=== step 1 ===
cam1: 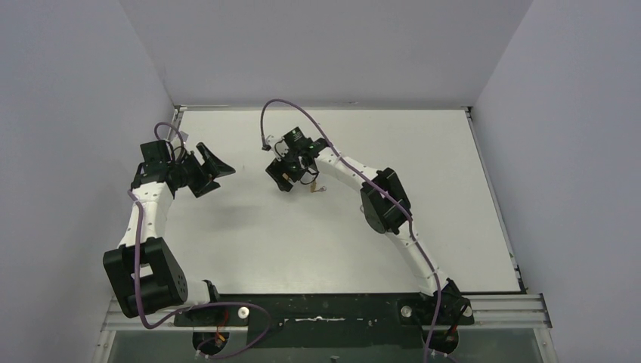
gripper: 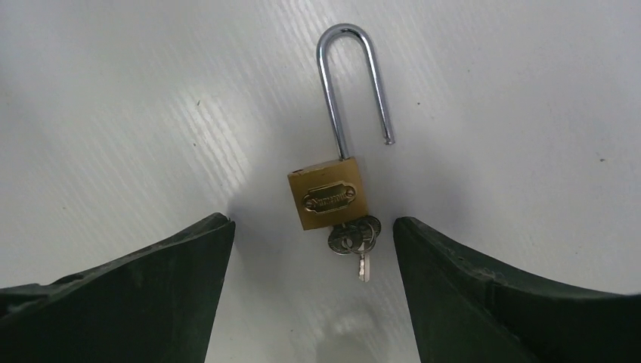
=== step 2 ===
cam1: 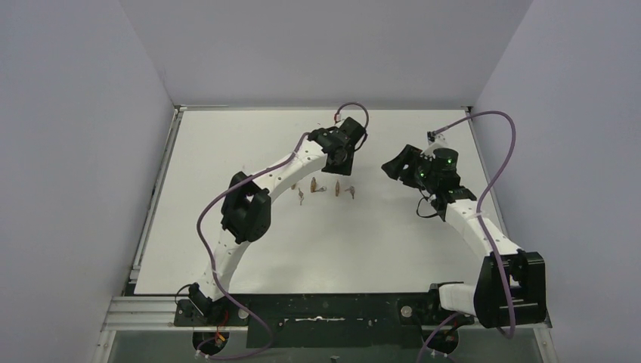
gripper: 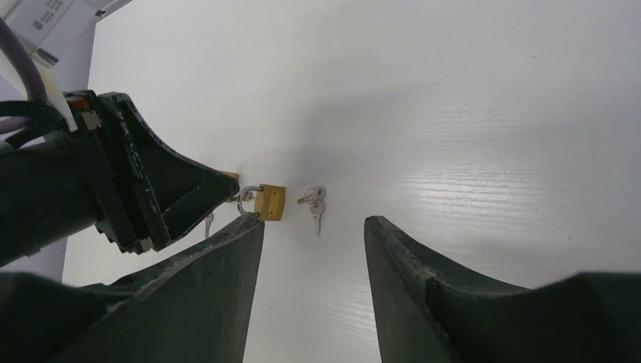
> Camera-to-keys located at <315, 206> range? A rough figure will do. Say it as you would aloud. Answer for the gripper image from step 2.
thirty-two centimetres
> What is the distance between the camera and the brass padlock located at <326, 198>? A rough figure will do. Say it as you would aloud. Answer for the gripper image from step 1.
fourteen centimetres
